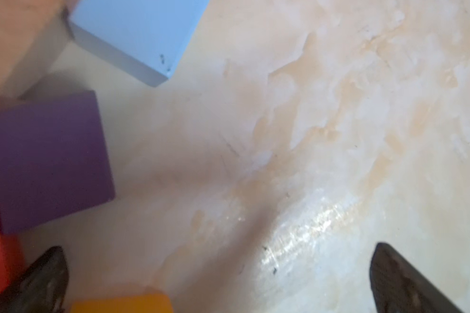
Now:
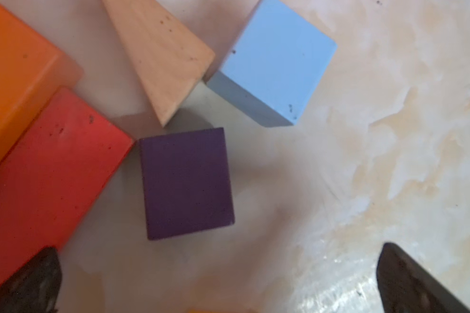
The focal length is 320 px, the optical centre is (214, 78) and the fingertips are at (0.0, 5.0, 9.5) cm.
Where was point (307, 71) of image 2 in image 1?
[181, 15]
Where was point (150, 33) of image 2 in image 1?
out of view
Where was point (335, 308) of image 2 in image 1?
[240, 267]
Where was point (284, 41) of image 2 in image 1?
out of view
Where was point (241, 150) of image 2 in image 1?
[126, 115]
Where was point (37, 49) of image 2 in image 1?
out of view
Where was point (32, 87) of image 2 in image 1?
out of view
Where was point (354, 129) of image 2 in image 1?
[254, 81]
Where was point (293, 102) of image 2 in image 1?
[166, 51]
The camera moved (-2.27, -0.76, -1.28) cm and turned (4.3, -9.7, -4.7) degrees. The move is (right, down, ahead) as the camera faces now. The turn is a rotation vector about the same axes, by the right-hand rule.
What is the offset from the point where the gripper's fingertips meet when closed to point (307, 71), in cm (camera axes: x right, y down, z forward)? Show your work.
In image 1: (181, 15)
Lens distortion: small
With the camera's turn undone = (181, 15) rotated by (-4.3, 9.7, 4.7) degrees = (240, 40)
Shift in x = 240 - 307 = -67 px
Pixels from centre = 240 - 214 = 26 px
Depth = (focal length * move right - pixels from centre * move ahead) / shift = (320 * (-2.27) - 26 * (-1.28)) / (-67) = (-726.4 - (-33.28)) / (-67) = -693.12 / (-67) = 10.3 cm
Right of the camera = (x - centre x) * depth / focal length = (307 - 214) * 10.3 / 320 = 3.0 cm
Down from the camera = (y - centre y) * depth / focal length = (71 - 78) * 10.3 / 320 = -0.2 cm
Offset = (right, down, depth) - fingertips = (3.0, -0.2, 10.3) - (0.0, 5.0, 9.5) = (3.0, -5.2, 0.8) cm
Is that point where the fingertips would close? no
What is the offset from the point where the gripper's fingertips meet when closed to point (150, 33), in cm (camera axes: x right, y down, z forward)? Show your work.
In image 1: out of view, so can't triangulate
Depth ≈ 9.6 cm
Right of the camera = (x - centre x) * depth / focal length = (150 - 214) * 9.6 / 320 = -1.9 cm
Down from the camera = (y - centre y) * depth / focal length = (33 - 78) * 9.6 / 320 = -1.4 cm
Offset = (right, down, depth) - fingertips = (-1.9, -1.4, 9.6) - (0.0, 5.0, 9.5) = (-1.9, -6.4, 0.1) cm
Is that point where the fingertips would close? no
